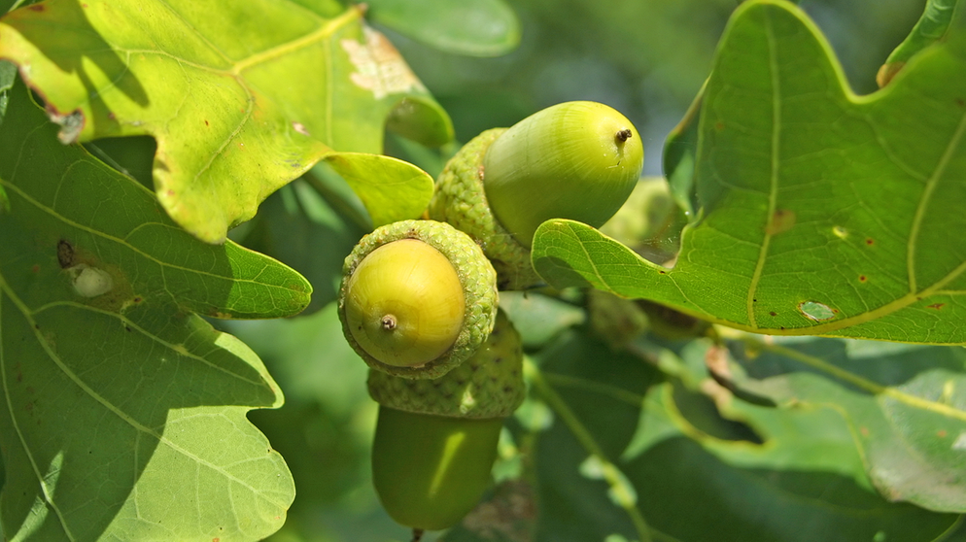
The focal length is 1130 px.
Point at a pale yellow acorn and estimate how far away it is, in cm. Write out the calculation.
Position in the image: (537, 180)
Edges: (434, 219), (635, 129)
Span in pixels = √((635 − 434)² + (219 − 129)²) = 220 px
Physical span ≈ 2.2 cm
Distance from the camera = focal length × physical span ÷ span in pixels = 1130 × 2.2 ÷ 220 = 11.3 cm
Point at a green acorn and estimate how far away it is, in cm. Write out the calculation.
Position in the image: (444, 432)
Edges: (394, 518), (510, 323)
Span in pixels = √((510 − 394)² + (518 − 323)²) = 227 px
Physical span ≈ 2.5 cm
Distance from the camera = focal length × physical span ÷ span in pixels = 1130 × 2.5 ÷ 227 = 12.4 cm
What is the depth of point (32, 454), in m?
0.11
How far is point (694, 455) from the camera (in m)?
0.16
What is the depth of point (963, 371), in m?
0.15
